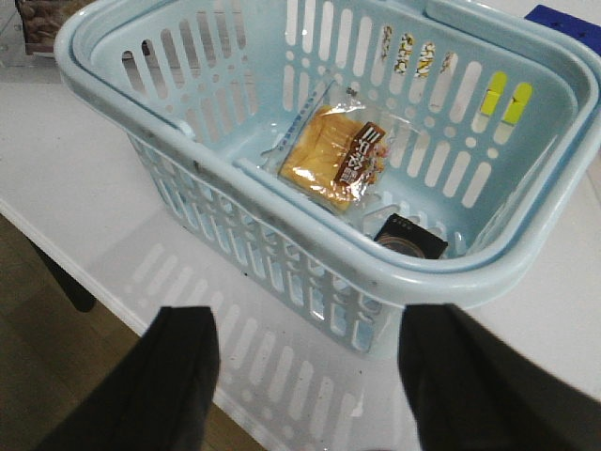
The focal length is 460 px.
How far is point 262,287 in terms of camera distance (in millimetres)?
397

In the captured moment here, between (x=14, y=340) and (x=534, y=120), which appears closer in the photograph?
(x=534, y=120)

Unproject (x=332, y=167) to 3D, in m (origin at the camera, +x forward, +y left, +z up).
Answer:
(0.403, -0.031, 0.041)

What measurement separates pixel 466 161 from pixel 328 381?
8.71 inches

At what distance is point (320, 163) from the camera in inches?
15.93

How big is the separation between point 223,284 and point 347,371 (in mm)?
128

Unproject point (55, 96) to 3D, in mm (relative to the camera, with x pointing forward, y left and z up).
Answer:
(548, 284, 139)

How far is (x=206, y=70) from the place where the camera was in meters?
0.411

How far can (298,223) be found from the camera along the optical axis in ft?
0.692

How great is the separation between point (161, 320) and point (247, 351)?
280 millimetres

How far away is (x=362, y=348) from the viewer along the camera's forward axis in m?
0.347

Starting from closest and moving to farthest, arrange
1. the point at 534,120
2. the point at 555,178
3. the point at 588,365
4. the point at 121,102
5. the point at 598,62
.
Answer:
the point at 555,178 < the point at 121,102 < the point at 598,62 < the point at 534,120 < the point at 588,365

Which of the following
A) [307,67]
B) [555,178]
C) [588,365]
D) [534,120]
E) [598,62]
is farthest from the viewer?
[307,67]

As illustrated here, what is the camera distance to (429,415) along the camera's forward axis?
0.088m

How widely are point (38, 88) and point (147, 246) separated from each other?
280mm

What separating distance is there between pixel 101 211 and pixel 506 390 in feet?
1.431

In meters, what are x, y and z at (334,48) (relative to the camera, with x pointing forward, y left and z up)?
(0.409, -0.033, 0.146)

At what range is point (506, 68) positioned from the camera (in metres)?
0.323

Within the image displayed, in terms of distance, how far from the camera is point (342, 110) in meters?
0.446

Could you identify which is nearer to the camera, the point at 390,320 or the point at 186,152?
the point at 186,152

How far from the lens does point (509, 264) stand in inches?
7.82

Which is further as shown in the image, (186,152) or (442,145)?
(442,145)

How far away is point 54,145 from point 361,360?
1.277 ft
